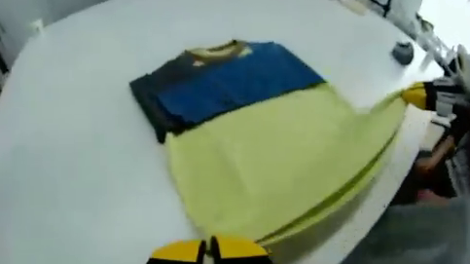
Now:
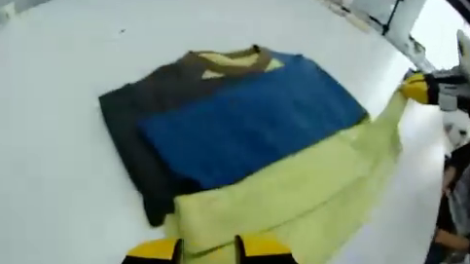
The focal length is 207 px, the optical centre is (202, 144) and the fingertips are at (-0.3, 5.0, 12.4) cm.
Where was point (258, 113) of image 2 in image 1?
[228, 83]
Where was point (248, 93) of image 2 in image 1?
[224, 72]
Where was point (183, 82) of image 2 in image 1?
[180, 69]
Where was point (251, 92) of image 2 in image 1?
[227, 71]
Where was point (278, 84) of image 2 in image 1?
[247, 65]
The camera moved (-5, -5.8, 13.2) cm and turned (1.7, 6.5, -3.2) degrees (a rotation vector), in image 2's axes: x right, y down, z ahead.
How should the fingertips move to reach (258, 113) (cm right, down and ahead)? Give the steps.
Match in image 1: (228, 83)
Lens distortion: small
With the camera's turn undone = (228, 83) rotated by (-1.7, -6.5, 3.2) degrees = (207, 91)
Disparity in x = 207 - 258 = -51 px
Pixels from centre = 207 - 202 = 5 px
Depth = (focal length * move right - pixels from centre * move ahead) / disparity = (207 * (-5) - 5 * 13.2) / (-51) = (-1035 - 66) / (-51) = -1101 / (-51) = 21.6 cm
Right of the camera ≈ 5.9 cm
Down from the camera ≈ -3.4 cm
From the fingertips = (right, down, depth) - fingertips = (5.9, -3.4, 21.6) - (-0.3, 5.0, 12.4) = (6.2, -8.4, 9.2) cm
If I closed now, would that point be between the fingertips? no
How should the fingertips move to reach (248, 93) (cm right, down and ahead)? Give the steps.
Match in image 1: (224, 72)
Lens distortion: small
With the camera's turn undone = (224, 72) rotated by (-1.7, -6.5, 3.2) degrees = (204, 80)
Disparity in x = 204 - 248 = -44 px
Pixels from centre = 204 - 202 = 2 px
Depth = (focal length * move right - pixels from centre * move ahead) / disparity = (207 * (-5) - 2 * 13.2) / (-44) = (-1035 - 26.4) / (-44) = -1061.4 / (-44) = 24.1 cm
Right of the camera ≈ 5.6 cm
Down from the camera ≈ -6.2 cm
From the fingertips = (right, down, depth) - fingertips = (5.6, -6.2, 24.1) - (-0.3, 5.0, 12.4) = (5.9, -11.2, 11.7) cm
If I closed now, would that point be between the fingertips? no
